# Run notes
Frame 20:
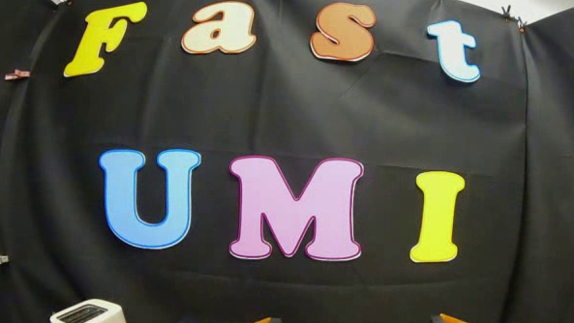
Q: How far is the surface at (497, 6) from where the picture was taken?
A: 96.7cm
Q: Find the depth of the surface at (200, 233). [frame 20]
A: 82.8cm
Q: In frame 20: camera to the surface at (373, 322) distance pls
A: 77.8cm
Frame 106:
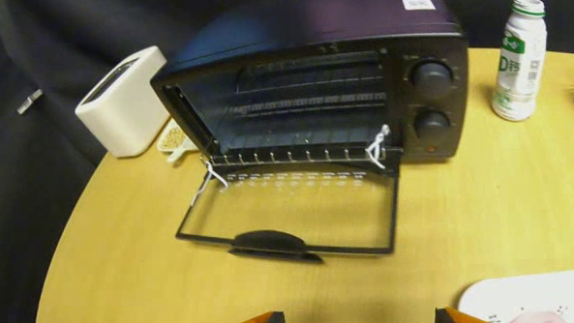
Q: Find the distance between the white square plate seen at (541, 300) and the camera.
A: 19.8cm
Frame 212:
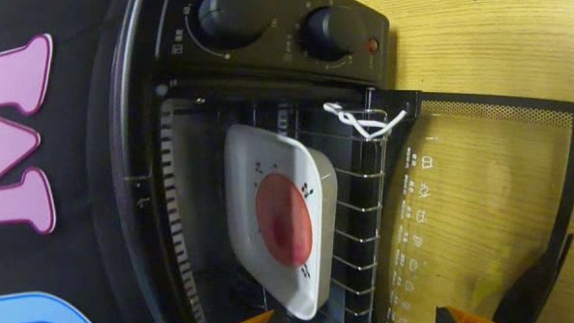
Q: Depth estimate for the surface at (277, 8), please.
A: 15.6cm
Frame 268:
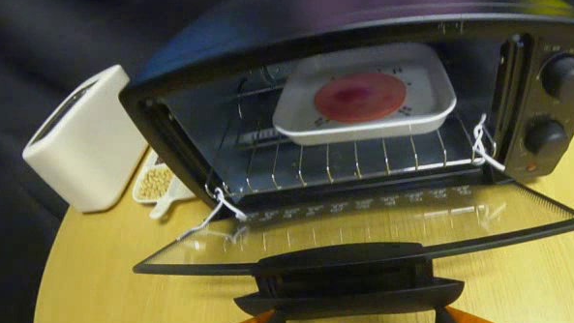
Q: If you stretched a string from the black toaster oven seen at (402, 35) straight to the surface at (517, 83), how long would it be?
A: 9.8cm
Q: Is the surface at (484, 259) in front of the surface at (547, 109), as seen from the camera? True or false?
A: False
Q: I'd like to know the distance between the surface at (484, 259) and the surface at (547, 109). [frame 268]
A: 15.6cm
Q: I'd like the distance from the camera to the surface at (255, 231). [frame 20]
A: 82.5cm
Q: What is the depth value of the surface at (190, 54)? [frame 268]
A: 19.4cm
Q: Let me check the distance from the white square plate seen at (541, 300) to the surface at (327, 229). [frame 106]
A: 25.2cm
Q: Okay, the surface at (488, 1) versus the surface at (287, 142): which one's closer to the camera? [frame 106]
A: The surface at (287, 142)
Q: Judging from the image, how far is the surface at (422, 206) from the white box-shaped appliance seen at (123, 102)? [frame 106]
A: 54.2cm
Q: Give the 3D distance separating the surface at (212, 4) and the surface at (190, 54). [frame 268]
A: 42.8cm
